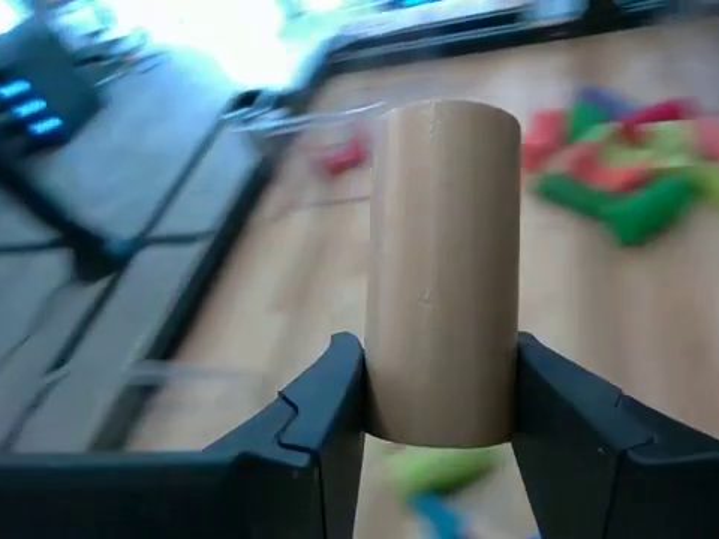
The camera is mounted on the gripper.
For my depth test, please say which of the spot at pixel (602, 135) and the tan cylinder at (442, 270) is the farther object. Format: JSON
Answer: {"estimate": "spot at pixel (602, 135)"}
what depth is the spot at pixel (241, 270) at
(Unit: inches) Format: JSON
Answer: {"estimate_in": 18.7}
Does the spot at pixel (149, 186) lie farther from the camera than the spot at pixel (560, 54)? Format: JSON
Answer: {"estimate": true}
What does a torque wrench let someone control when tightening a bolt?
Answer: It lets them control how much turning force is applied to the bolt.
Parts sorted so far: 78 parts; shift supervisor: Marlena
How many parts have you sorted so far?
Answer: 78 parts
Estimate the distance that separates the spot at pixel (560, 54) and the tan cylinder at (442, 270). (Unit: inches) Format: JSON
Answer: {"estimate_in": 23.0}
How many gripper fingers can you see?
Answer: I can see two gripper fingers.
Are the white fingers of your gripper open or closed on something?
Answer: The fingers are black rather than white, and they are closed on something.
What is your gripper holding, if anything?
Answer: A smooth tan cylinder.
